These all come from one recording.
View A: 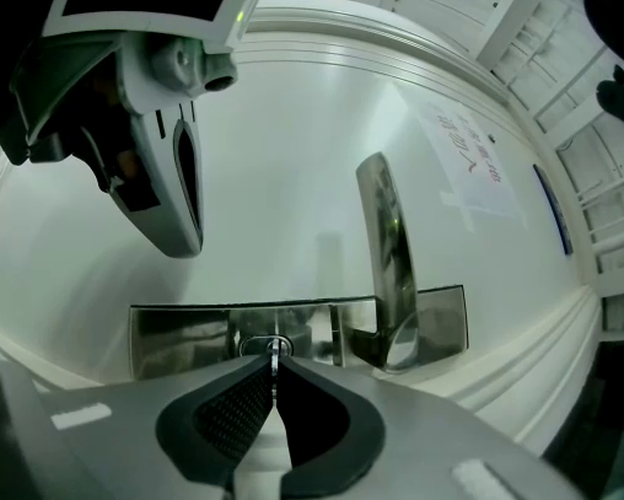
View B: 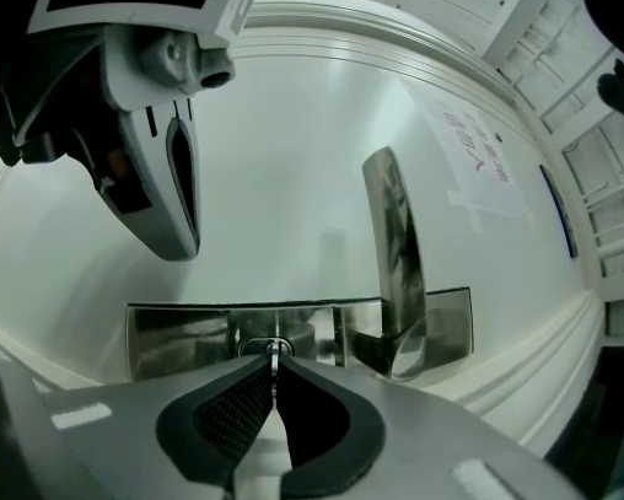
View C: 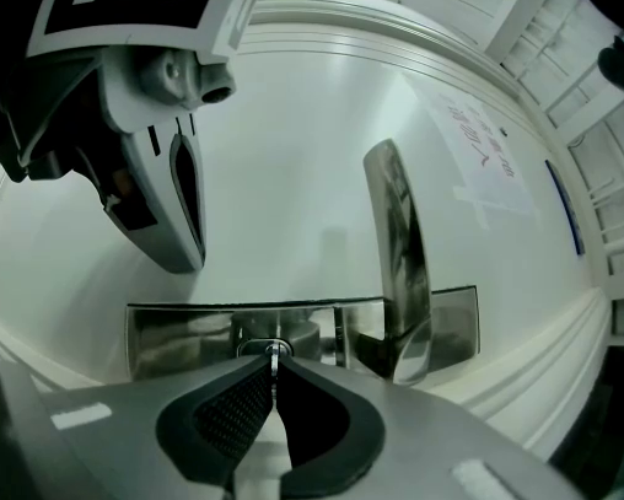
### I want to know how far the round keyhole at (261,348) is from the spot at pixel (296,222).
Looks like 0.105 meters.

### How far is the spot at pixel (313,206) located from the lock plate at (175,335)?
Around 0.158 meters, point to point.

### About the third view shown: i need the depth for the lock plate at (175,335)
It's about 0.111 meters away.

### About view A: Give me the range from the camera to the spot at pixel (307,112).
About 0.222 meters from the camera.

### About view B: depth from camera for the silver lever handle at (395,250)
Approximately 0.094 meters.

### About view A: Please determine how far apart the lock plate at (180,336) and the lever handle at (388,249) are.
Straight line: 0.161 meters.

